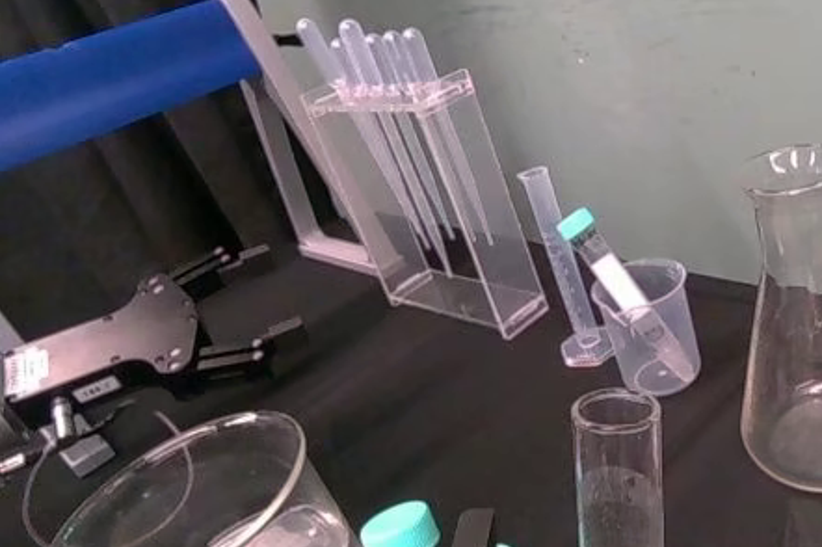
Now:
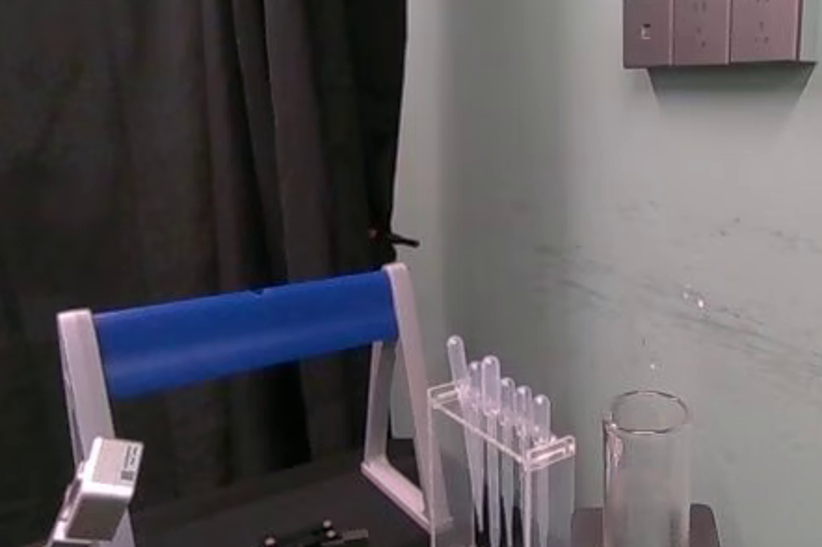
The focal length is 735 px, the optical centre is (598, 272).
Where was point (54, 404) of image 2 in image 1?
out of view
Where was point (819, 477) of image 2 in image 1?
[782, 95]
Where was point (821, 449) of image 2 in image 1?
[776, 63]
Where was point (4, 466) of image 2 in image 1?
out of view
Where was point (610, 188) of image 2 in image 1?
out of view
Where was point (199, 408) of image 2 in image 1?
[134, 272]
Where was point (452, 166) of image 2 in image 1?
out of view
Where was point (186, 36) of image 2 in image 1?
out of view
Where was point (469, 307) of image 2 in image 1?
hidden
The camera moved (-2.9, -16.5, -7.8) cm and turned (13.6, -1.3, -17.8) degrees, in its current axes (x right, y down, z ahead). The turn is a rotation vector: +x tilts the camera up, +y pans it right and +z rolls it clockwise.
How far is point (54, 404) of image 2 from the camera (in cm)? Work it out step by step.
In image 1: out of view, so can't triangulate
Depth by eye ~ 112.7 cm
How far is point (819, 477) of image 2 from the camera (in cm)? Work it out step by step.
In image 1: (782, 95)
Lens distortion: small
Without the rotation = (782, 95) rotated by (-13.6, 1.3, 17.8) degrees = (814, 335)
Parallax in y = 335 - 477 = -142 px
Pixels from centre = 335 - 272 = 63 px
Depth = (focal length * move down - pixels from centre * move ahead) / parallax = (735 * (-16.5) - 63 * (-7.8)) / (-142) = (-12127.5 - (-491.4)) / (-142) = -11636.1 / (-142) = 81.9 cm
